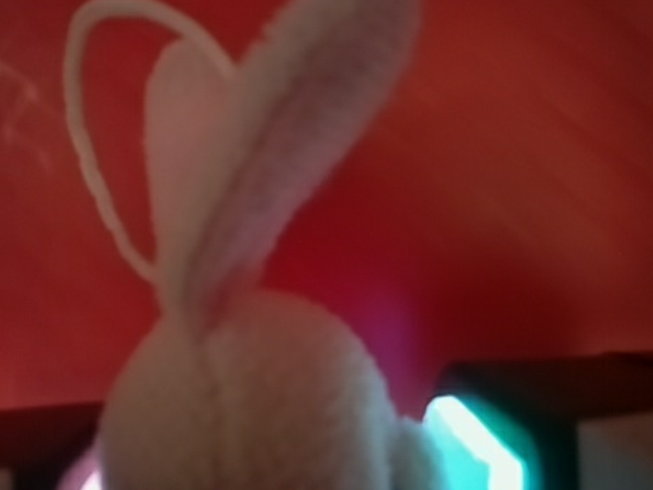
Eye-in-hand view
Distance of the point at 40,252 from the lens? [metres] It's about 0.077 m away.
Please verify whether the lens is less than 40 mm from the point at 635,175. nope
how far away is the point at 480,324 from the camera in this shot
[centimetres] I'd estimate 7.9 cm.
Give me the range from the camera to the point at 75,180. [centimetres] It's 7.5 cm away.
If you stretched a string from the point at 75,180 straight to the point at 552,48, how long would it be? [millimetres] Roughly 80 mm.
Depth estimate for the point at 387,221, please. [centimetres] Estimated at 7.6 cm.
